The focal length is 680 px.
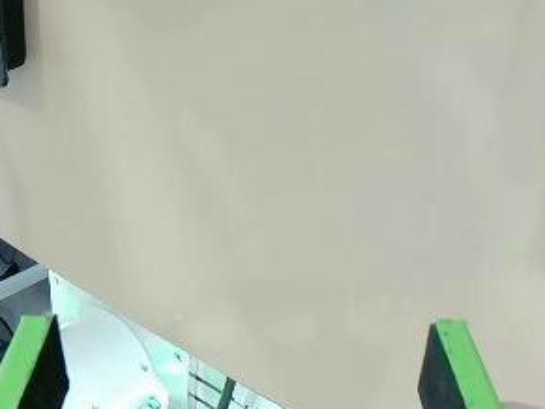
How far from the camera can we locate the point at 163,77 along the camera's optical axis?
412mm

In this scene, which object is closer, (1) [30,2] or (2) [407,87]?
(2) [407,87]

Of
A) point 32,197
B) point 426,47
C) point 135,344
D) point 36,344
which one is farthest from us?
point 135,344

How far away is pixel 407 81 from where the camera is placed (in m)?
0.32

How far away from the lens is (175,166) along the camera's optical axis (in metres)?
0.43

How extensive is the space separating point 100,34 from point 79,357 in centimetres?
40.9

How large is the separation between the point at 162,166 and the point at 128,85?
0.06 meters

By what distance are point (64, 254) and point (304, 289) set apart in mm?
243

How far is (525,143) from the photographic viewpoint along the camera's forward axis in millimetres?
292

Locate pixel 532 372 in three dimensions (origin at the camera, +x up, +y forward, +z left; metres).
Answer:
(-0.089, 0.325, -0.136)

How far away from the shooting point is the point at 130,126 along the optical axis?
0.45 meters

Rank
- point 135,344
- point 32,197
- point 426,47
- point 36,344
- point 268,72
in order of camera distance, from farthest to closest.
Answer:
point 135,344, point 32,197, point 268,72, point 426,47, point 36,344

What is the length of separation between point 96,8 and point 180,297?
210 mm

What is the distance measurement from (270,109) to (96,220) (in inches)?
7.81

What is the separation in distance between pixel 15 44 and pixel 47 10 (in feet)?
0.13

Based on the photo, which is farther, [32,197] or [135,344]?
[135,344]

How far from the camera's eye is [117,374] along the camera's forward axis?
721 millimetres

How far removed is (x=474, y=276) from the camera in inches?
12.98

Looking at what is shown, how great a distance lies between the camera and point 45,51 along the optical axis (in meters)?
0.48

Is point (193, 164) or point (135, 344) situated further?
point (135, 344)

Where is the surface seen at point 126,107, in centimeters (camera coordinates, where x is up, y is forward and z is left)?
(6.5, 44.2, 9.9)

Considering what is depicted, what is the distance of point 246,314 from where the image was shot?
17.16 inches

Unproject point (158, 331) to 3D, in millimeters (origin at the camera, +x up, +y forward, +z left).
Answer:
(-97, 500, 86)
